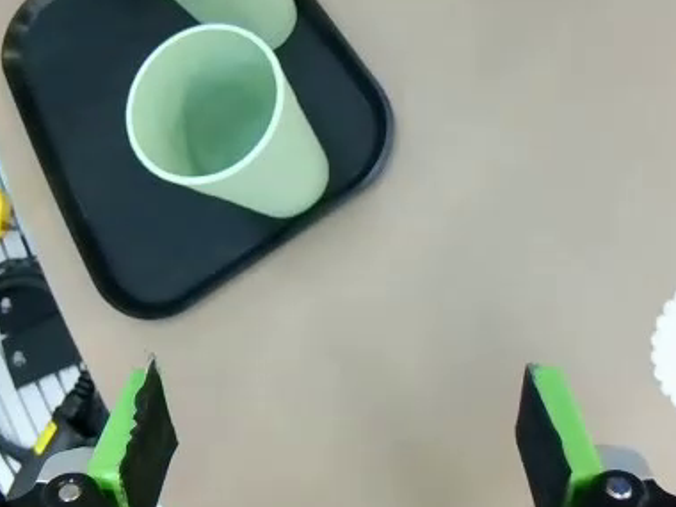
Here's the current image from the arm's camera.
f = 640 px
nearest to cam (the spot at [72, 244]|the spot at [625, 301]) - The spot at [625, 301]
point-to-point distance the spot at [324, 443]–the spot at [559, 54] - 328 mm
the spot at [392, 153] depth value - 456 mm
viewer distance to the spot at [655, 93] - 423 mm
sensor-to-spot at [324, 443] distance - 441 mm
Euclidean the spot at [72, 244]–the spot at [392, 153] - 266 mm
the spot at [559, 54] camera depth - 440 mm
